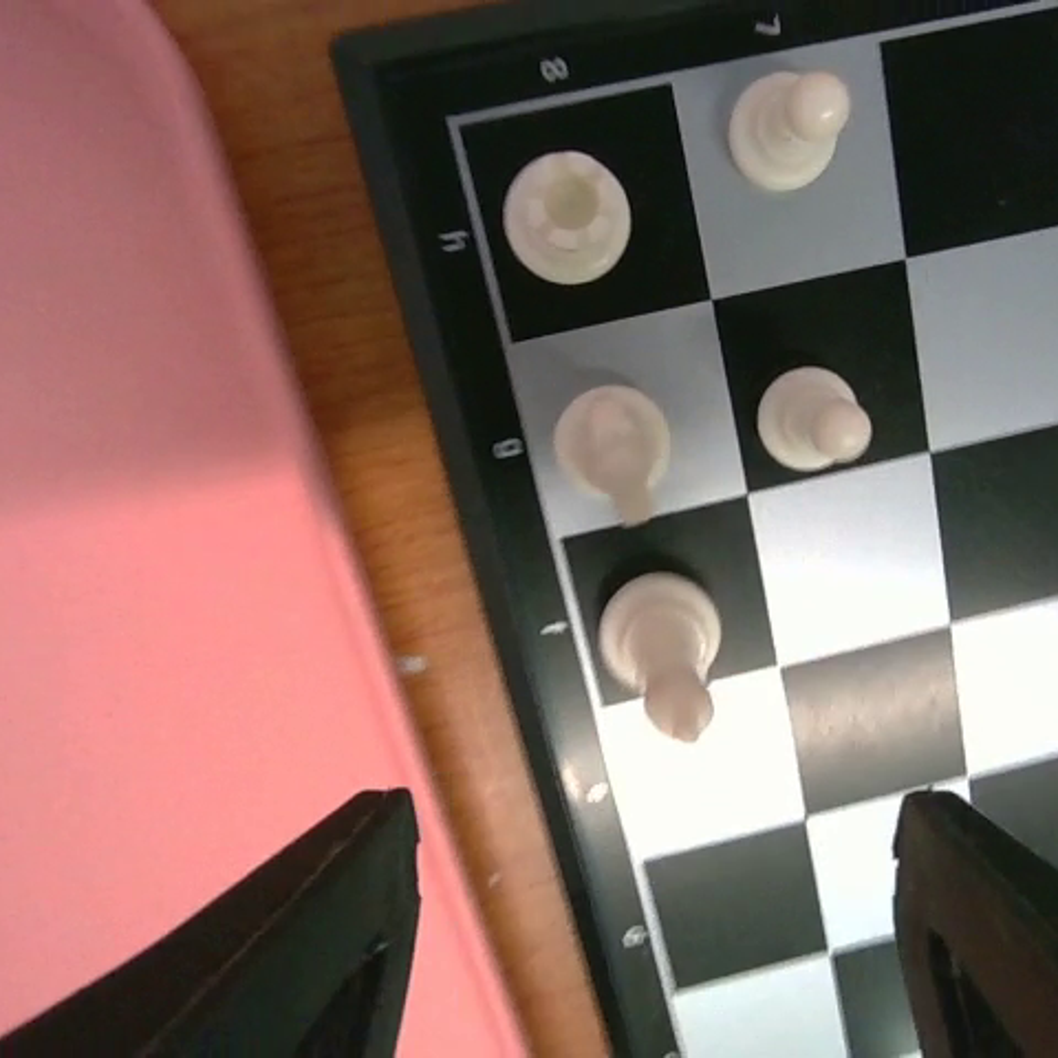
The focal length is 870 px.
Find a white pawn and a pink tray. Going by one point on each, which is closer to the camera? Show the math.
White pawn: at (816, 428), depth ~ 11.9 cm
Pink tray: at (179, 693), depth ~ 15.4 cm
Depths: 11.9 < 15.4
Closer: white pawn
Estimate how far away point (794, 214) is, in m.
0.131
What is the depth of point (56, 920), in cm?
16.2
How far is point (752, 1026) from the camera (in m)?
0.171
